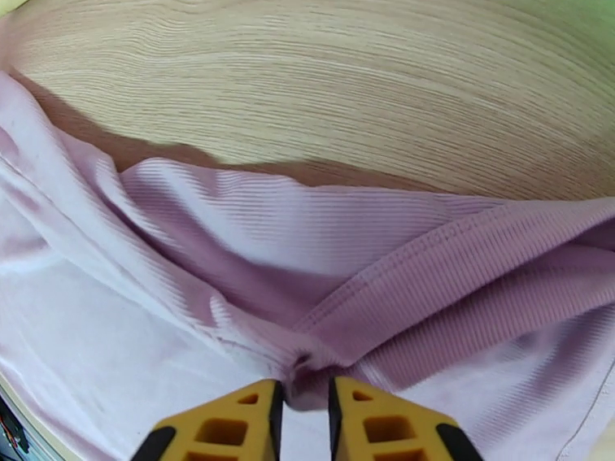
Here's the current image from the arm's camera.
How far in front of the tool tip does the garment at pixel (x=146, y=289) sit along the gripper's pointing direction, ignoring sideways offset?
6.2 cm
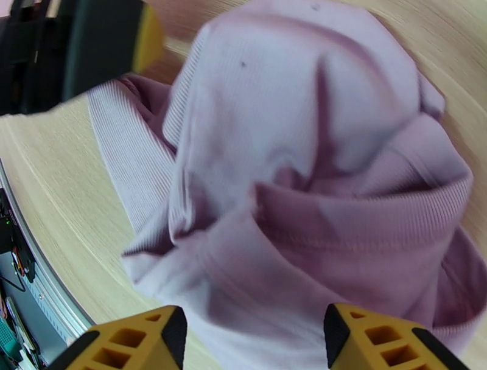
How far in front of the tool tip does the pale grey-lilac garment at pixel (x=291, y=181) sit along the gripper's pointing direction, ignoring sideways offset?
4.3 cm
